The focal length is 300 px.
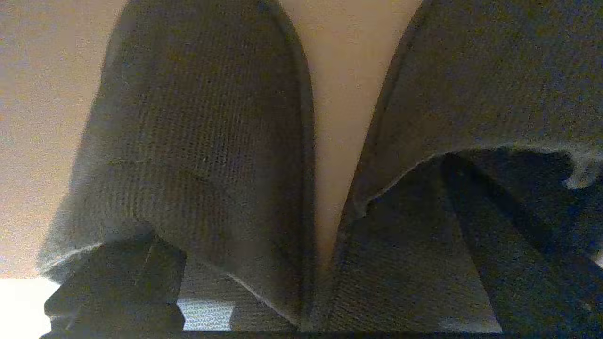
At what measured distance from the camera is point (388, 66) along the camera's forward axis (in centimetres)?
13.2

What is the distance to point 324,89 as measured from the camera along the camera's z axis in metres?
0.136

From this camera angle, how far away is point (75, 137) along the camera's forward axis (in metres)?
0.144

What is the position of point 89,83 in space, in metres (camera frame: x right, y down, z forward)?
(-0.103, -0.042, 0.144)

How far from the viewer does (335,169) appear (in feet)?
0.436

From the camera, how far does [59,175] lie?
0.143m

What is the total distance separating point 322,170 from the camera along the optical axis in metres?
0.133

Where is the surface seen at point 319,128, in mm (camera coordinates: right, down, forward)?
(7, -19, 136)

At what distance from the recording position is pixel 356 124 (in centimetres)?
13.4

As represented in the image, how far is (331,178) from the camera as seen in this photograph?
0.132m
